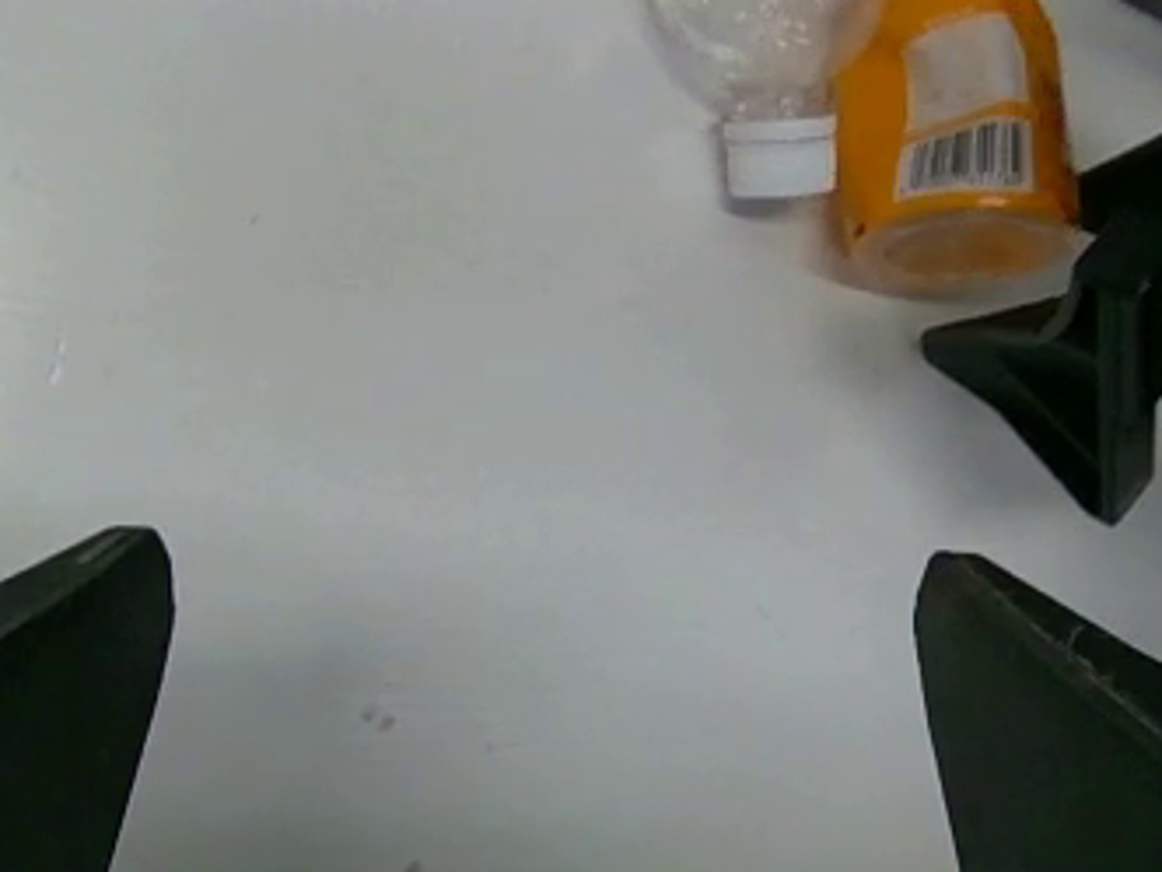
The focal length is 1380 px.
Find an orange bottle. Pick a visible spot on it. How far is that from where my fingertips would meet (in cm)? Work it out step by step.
Where the fingertips would meet: pixel (535, 577), depth ≈ 14.9 cm
Orange bottle: pixel (960, 197), depth ≈ 35.8 cm
Ahead = object depth − fingertip depth = 35.8 − 14.9 = 20.9 cm
Right of the fingertips ≈ 10.2 cm
Down from the fingertips ≈ -7.5 cm
Total distance = √(ahead² + right² + down²) = √(20.9² + 10.2² + (-7.5)²) = 24.4 cm
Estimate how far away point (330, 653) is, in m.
0.337
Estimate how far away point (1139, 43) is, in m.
0.479
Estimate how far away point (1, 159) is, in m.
0.303
